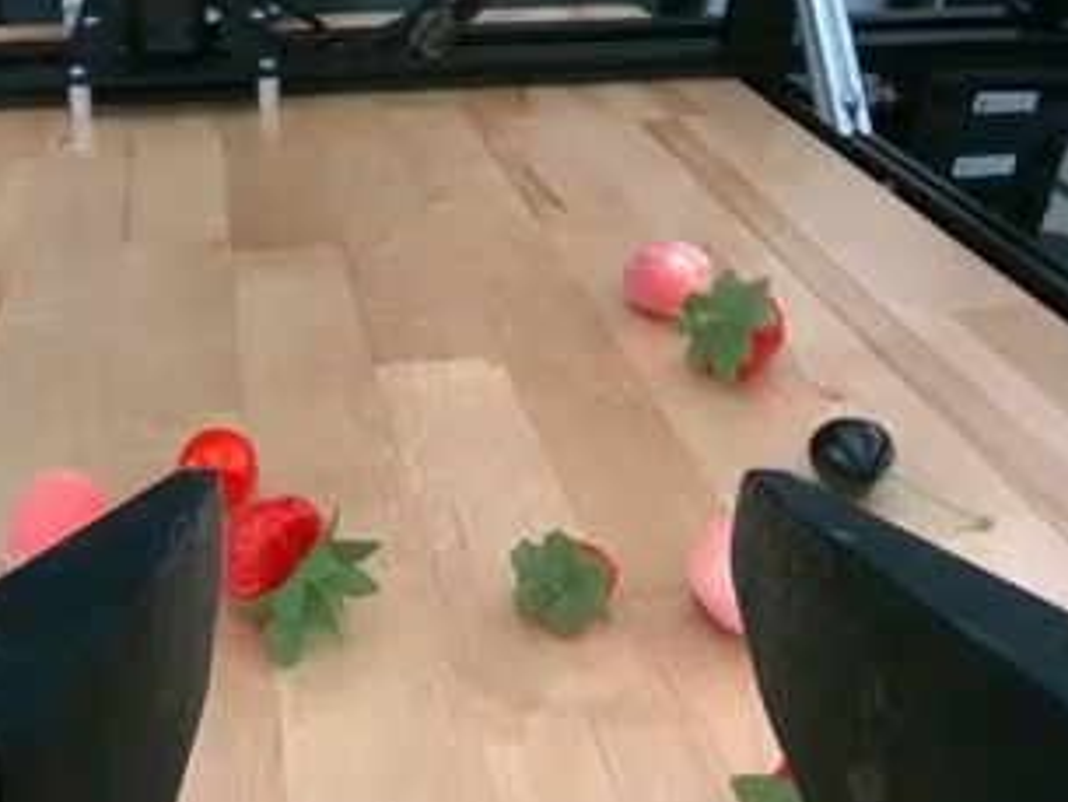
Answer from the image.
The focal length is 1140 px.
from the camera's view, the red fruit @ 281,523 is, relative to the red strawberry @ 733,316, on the left.
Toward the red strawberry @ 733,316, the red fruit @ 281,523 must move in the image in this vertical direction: up.
